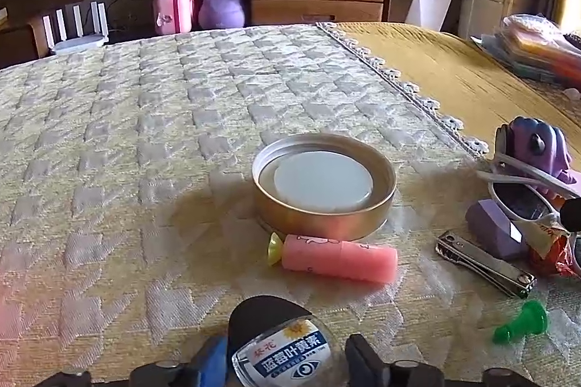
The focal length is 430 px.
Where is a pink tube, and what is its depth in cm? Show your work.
Position in the image: (340, 256)
Edge pixels: (267, 252), (397, 267)
Size in the image = √((397 − 267)² + (267 − 252)²) = 131 px
Actual size ≈ 5.9 cm
Depth = focal length × actual size ÷ size in the image = 430 × 5.9 ÷ 131 = 19.4 cm
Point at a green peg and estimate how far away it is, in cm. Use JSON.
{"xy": [522, 322], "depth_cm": 16.7}
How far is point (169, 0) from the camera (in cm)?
130.8
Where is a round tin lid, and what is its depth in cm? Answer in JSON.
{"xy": [324, 193], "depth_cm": 21.3}
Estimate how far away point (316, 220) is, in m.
0.195
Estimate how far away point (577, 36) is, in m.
0.423
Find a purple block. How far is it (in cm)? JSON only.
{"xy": [490, 227], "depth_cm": 20.7}
